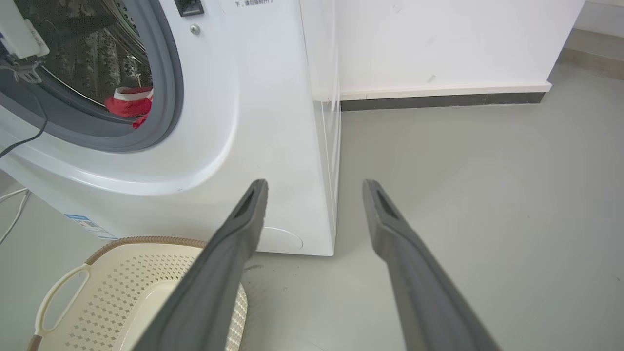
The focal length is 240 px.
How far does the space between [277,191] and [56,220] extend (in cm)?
86.4

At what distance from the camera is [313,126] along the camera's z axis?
0.864 ft

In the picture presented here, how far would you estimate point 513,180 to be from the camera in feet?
1.97

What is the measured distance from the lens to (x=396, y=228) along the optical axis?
8.3cm

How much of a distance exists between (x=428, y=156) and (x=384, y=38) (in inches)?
15.03

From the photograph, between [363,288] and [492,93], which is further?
[492,93]

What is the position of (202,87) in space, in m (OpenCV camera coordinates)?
(-0.121, -0.094, 0.266)

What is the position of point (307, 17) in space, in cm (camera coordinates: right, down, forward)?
(-0.2, -13.5, 20.7)

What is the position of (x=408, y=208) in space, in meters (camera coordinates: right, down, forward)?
(0.243, 0.091, 0.590)

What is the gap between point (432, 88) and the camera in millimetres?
803

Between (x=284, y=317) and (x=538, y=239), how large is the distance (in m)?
0.56

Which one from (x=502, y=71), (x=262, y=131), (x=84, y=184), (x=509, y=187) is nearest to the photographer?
(x=262, y=131)

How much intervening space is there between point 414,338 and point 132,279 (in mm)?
618

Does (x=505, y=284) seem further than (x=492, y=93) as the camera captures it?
No

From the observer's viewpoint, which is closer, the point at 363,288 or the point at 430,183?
the point at 363,288

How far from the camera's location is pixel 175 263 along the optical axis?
0.48 m

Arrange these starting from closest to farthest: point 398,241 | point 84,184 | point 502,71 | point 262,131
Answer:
point 398,241 → point 262,131 → point 84,184 → point 502,71

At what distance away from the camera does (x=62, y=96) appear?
38.1 centimetres

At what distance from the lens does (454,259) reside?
0.49m

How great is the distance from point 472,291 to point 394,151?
41.6cm

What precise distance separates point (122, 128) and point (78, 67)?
0.773 ft

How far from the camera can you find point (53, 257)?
2.078 feet

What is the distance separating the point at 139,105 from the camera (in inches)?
15.60
